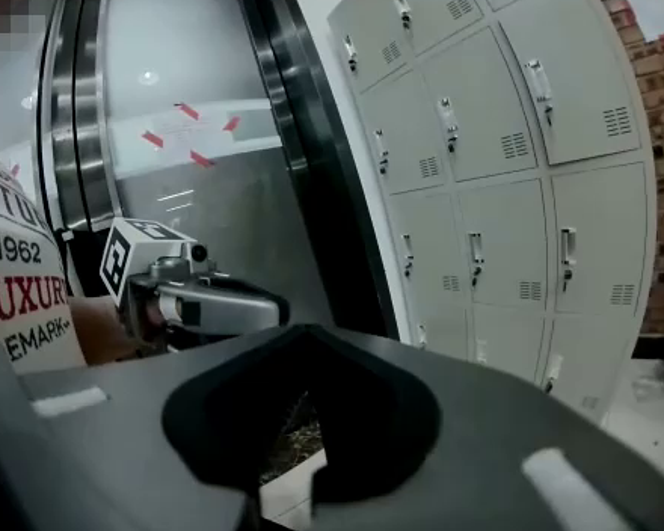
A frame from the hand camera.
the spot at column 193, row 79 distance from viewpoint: 62.4 cm
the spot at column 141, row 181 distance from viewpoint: 59.7 cm
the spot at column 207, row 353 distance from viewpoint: 8.0 cm
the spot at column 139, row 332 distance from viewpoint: 16.0 cm
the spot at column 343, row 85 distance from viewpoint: 78.9 cm
